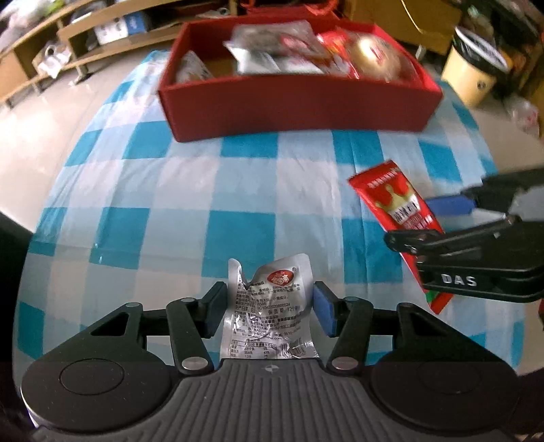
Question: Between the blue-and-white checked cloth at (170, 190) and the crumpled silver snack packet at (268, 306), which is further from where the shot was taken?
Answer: blue-and-white checked cloth

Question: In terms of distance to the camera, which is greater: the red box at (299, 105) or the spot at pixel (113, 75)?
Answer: spot at pixel (113, 75)

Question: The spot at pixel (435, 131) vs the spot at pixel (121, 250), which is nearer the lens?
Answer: spot at pixel (121, 250)

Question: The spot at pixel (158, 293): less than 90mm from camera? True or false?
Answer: false

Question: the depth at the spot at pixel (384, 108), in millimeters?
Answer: 219

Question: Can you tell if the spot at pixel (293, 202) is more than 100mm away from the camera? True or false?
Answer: true

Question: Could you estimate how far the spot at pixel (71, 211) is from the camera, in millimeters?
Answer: 205

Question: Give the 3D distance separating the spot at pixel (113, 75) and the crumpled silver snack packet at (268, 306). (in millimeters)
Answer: 1108

